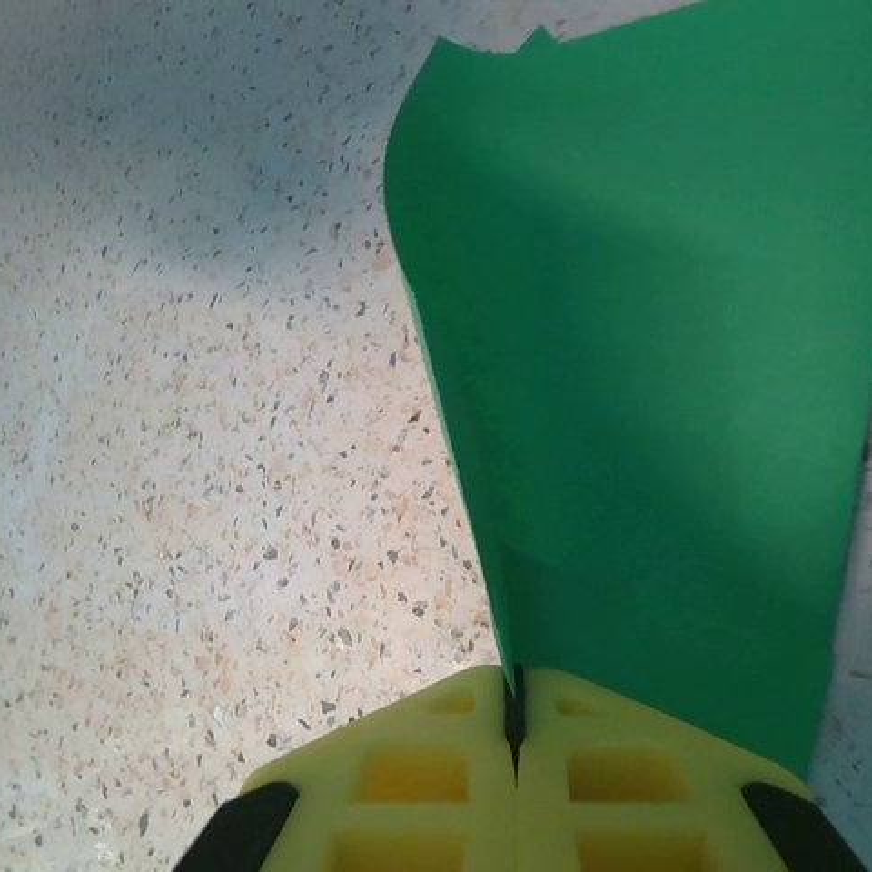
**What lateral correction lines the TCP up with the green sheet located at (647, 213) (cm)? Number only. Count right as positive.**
+2

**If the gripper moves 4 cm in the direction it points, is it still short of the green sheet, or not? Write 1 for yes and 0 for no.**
1

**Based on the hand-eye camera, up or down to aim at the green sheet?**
up

